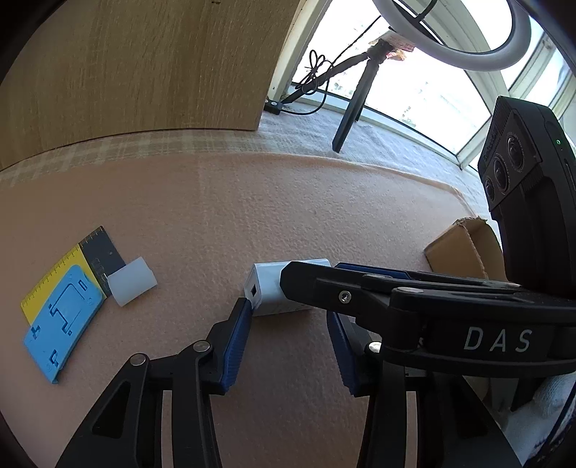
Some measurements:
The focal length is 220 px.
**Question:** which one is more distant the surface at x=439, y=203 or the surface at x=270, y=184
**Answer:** the surface at x=439, y=203

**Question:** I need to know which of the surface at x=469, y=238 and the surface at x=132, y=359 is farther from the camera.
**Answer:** the surface at x=469, y=238

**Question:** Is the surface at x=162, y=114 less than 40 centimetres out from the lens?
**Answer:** yes

